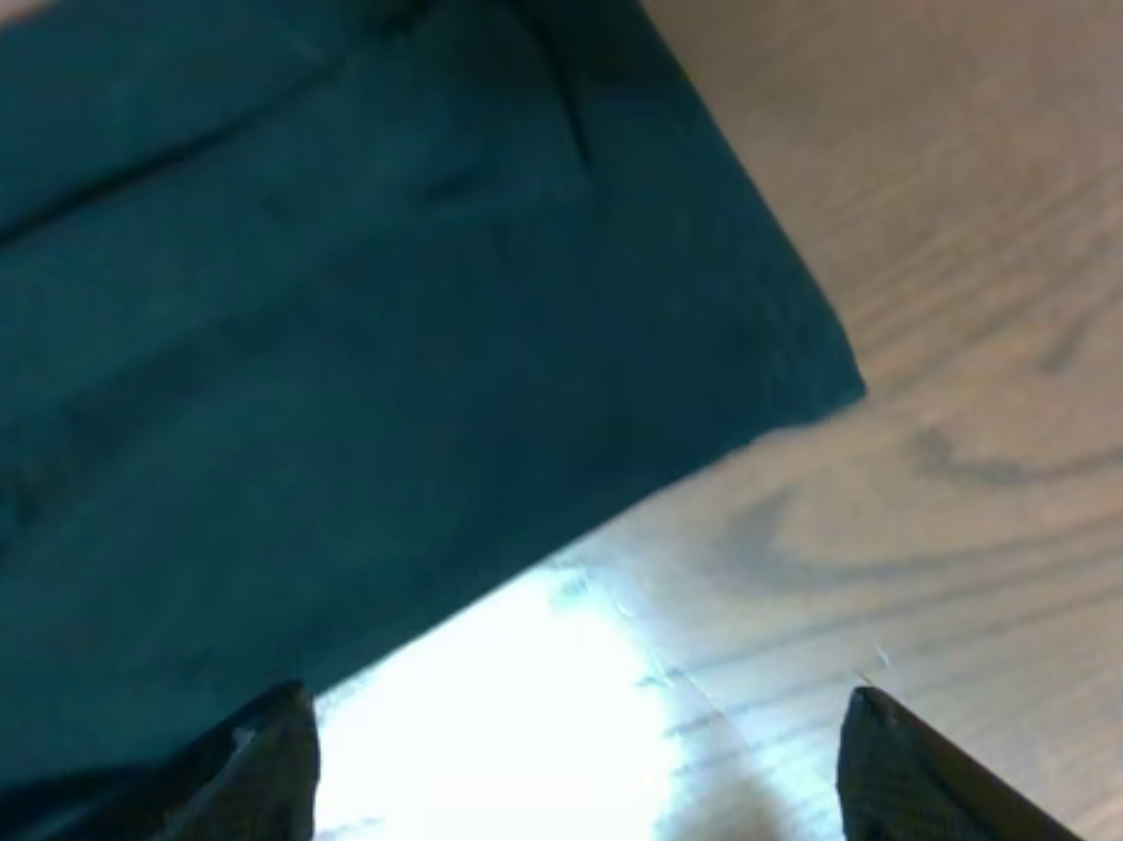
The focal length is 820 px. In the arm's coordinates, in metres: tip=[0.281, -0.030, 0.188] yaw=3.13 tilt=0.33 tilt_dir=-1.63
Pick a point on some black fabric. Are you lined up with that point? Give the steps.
Black fabric: pixel (293, 289)
Where the gripper would land: (574, 491)
Gap right in the image ~ -0.097 m
Gap up in the image ~ 0.070 m
Image right, in the arm's axes = (cos(yaw), sin(yaw)) = (cos(3.13), sin(3.13)) = (-1.000, 0.012)
Image up, in the arm's axes = (-sin(yaw), cos(yaw)) = (-0.012, -1.000)
Move = gap right * image right + gap up * image up = -0.097 * (-1.000, 0.012) + 0.070 * (-0.012, -1.000) = (0.096, -0.071) m
Target = tip + move = (0.281, -0.030) + (0.096, -0.071) = (0.377, -0.101) m
Distance to move = sqrt(0.096**2 + (-0.071)**2) = 0.119 m
Lined up (within 0.02 m)? 0.119 >= 0.02, so no
